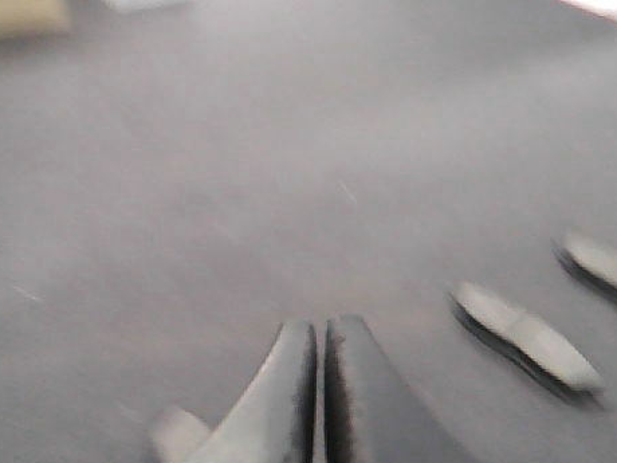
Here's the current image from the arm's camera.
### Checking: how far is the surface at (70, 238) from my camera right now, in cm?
51.7cm or so.

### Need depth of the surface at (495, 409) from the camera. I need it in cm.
The camera is 40.1cm from the surface at (495, 409).

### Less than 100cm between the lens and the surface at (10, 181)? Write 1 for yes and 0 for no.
1

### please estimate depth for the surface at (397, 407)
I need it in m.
Approximately 0.087m.

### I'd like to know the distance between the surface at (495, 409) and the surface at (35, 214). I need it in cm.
Best guess: 38.0cm.

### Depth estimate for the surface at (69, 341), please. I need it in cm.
Its depth is about 43.7cm.

